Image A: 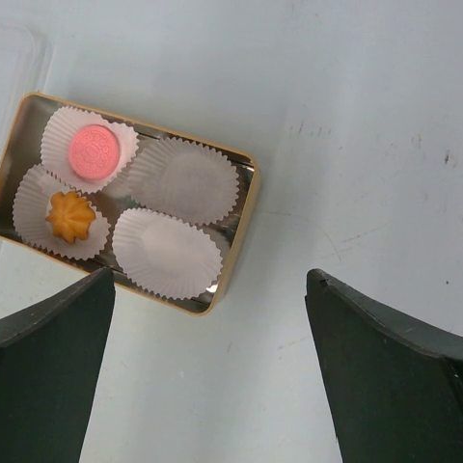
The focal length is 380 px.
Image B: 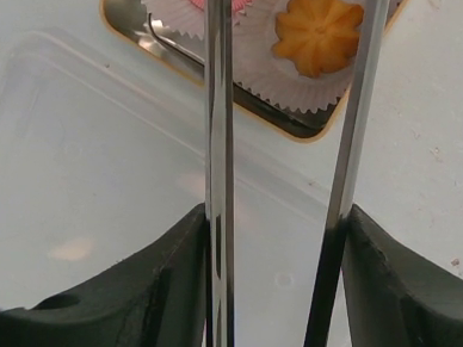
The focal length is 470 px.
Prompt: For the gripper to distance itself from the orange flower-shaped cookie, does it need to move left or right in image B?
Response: left

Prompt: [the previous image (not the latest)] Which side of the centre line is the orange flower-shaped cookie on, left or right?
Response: left

